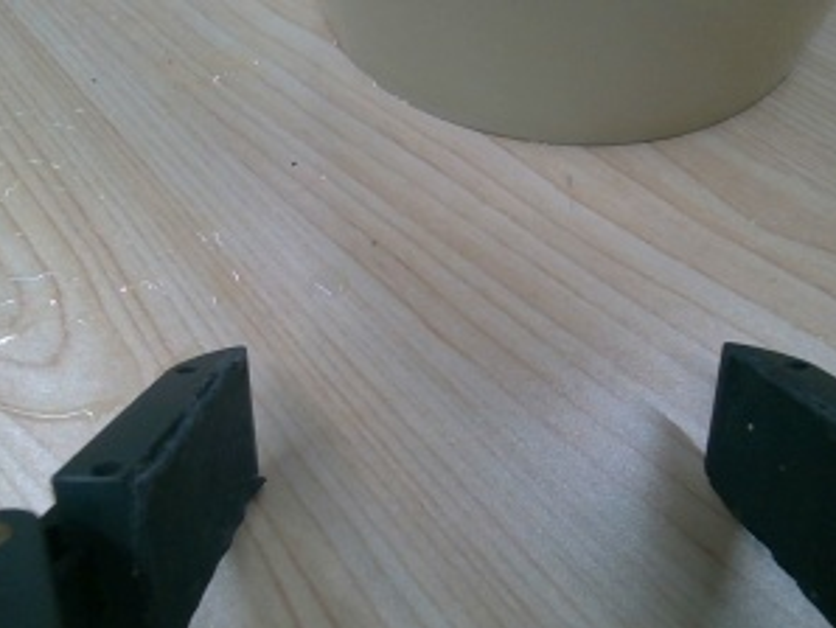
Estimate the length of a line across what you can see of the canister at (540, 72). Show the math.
Actual size ≈ 10.1 cm
Opposite edges: (366, 72), (789, 72)
Size in pixels = 789 - 366 = 423 px
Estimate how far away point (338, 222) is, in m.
0.13
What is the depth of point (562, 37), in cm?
11.6
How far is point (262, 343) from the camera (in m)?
0.12
